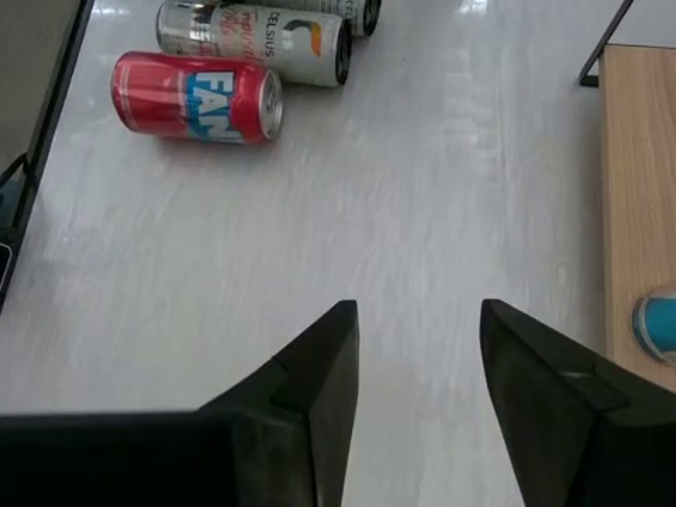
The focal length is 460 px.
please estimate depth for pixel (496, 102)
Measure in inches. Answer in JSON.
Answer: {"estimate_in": 15.7}
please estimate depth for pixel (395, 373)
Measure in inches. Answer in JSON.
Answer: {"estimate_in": 13.8}
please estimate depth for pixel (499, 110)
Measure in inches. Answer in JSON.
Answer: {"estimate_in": 15.6}
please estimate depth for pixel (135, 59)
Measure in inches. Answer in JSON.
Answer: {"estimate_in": 14.3}
